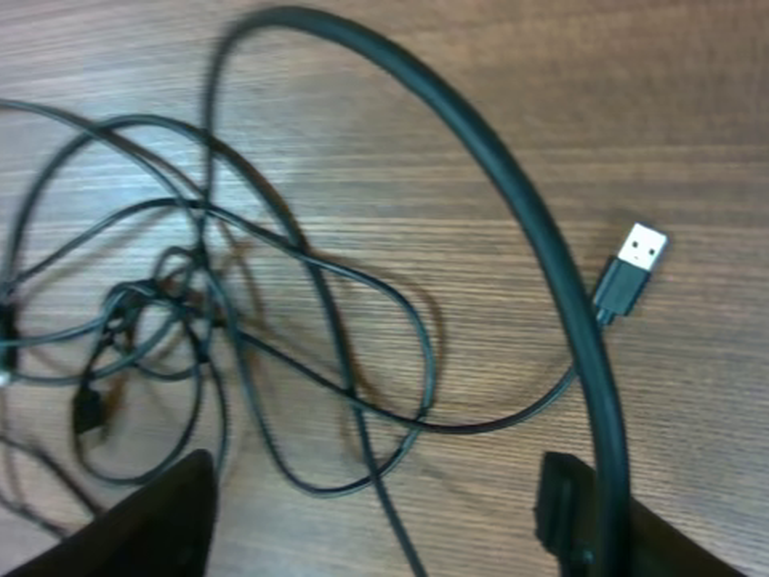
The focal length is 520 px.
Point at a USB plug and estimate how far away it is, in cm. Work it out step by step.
Location: (627, 270)
Edge pixels: (606, 266), (643, 284)
Size in pixels = √((643 − 606)² + (284 − 266)²) = 41 px
Actual size ≈ 1.3 cm
Distance = focal length × actual size / size in pixels = 520 × 1.3 / 41 = 16.5 cm
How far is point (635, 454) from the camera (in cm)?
18.1
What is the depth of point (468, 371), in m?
0.195
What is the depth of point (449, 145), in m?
0.189
